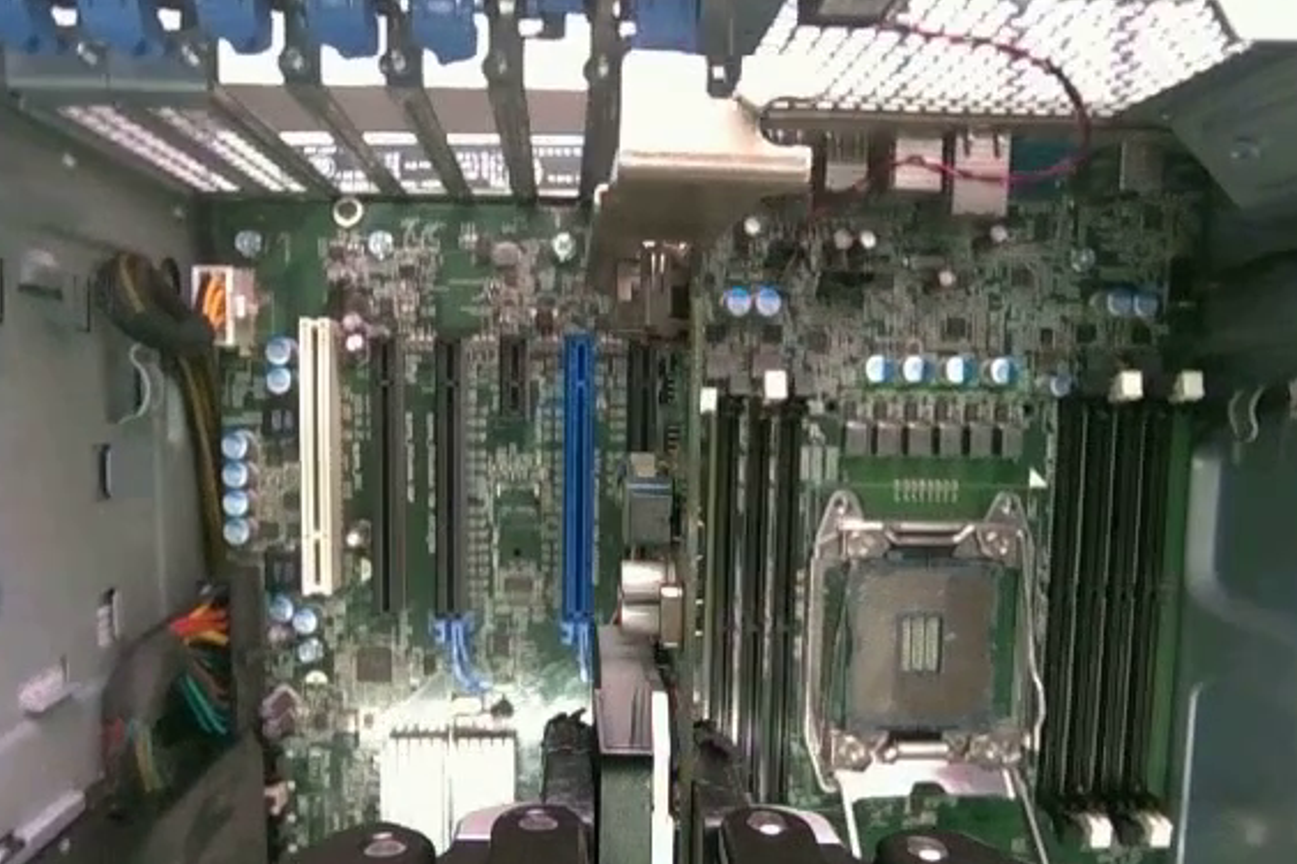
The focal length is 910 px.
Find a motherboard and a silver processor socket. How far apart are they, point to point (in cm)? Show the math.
Motherboard: at (512, 533), depth ≈ 29.9 cm
Silver processor socket: at (918, 634), depth ≈ 30.5 cm
Gap across the image ≈ 14.0 cm
Depth gap = 30.5 - 29.9 = 0.6 cm
Total distance = √(gap across the image² + depth gap²) = √(14.0² + 0.6²) = 14.0 cm
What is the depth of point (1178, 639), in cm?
30.9
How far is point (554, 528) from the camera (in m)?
0.300
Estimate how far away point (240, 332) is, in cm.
27.6
